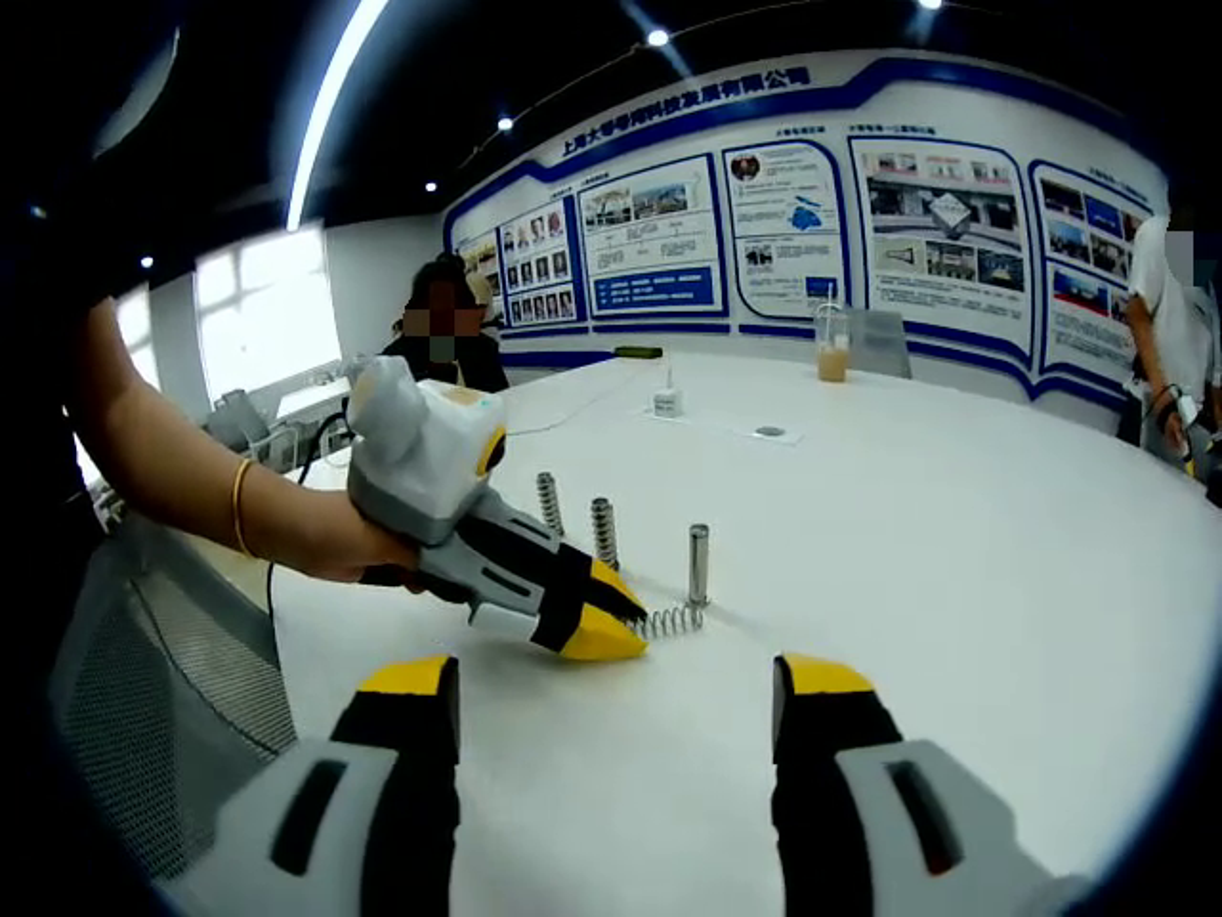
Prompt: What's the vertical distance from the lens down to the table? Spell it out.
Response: nineteen centimetres

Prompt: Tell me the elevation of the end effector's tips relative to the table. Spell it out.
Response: eight centimetres

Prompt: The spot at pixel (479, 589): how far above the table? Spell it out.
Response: seven centimetres

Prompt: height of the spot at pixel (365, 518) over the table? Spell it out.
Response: eleven centimetres

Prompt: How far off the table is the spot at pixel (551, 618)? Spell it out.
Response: five centimetres

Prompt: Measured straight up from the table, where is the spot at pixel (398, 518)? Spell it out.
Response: eleven centimetres

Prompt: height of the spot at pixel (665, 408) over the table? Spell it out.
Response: two centimetres

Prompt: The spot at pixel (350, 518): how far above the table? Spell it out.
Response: eleven centimetres

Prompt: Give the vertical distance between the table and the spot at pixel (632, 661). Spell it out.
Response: zero centimetres

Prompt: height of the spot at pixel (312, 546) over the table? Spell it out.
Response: eleven centimetres

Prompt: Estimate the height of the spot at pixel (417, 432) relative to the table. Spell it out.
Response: fifteen centimetres

